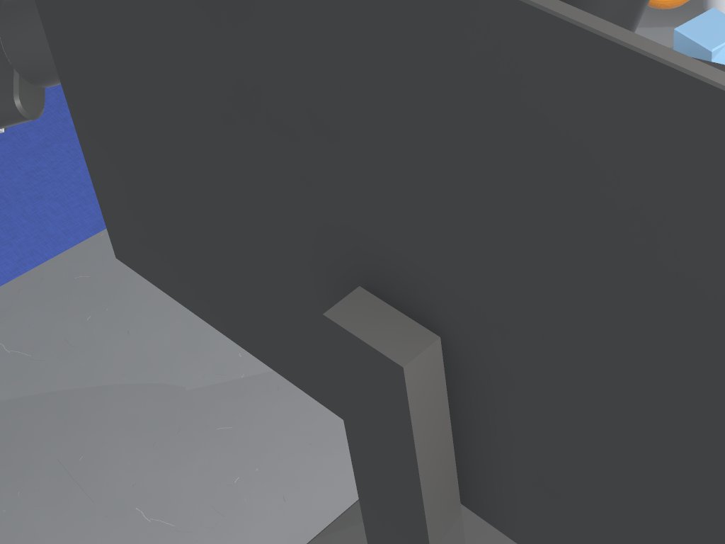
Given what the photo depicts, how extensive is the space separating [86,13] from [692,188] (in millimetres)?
399

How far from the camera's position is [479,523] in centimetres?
97.7

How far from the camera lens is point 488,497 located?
78.6 cm

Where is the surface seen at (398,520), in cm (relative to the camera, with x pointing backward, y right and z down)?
(-81.9, 1.9, 13.2)

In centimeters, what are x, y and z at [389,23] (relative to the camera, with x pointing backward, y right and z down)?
(-61.1, 1.1, -9.9)

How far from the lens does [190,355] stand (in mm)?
1129

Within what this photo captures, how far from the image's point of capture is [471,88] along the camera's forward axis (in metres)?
0.59

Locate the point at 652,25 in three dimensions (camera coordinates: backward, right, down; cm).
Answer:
(-135.6, 25.6, -21.8)

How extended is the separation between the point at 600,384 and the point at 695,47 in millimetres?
680

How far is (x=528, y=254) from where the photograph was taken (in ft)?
2.07

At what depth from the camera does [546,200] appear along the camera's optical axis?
23.63 inches

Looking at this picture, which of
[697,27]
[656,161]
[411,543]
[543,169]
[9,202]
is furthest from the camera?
[9,202]

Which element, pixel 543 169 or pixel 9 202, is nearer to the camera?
pixel 543 169

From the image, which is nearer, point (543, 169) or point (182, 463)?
point (543, 169)

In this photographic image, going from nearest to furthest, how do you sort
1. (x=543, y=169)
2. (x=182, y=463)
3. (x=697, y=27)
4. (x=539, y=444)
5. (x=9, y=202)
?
1. (x=543, y=169)
2. (x=539, y=444)
3. (x=182, y=463)
4. (x=697, y=27)
5. (x=9, y=202)

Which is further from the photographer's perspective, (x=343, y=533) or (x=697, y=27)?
(x=697, y=27)

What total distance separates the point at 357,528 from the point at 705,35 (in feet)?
1.76

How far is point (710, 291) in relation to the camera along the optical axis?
0.56 meters

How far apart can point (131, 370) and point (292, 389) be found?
12.5 centimetres

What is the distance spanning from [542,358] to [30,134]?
2.06 metres

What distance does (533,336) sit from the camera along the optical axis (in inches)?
26.17

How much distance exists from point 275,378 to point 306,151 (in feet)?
1.33

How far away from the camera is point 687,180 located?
532 millimetres
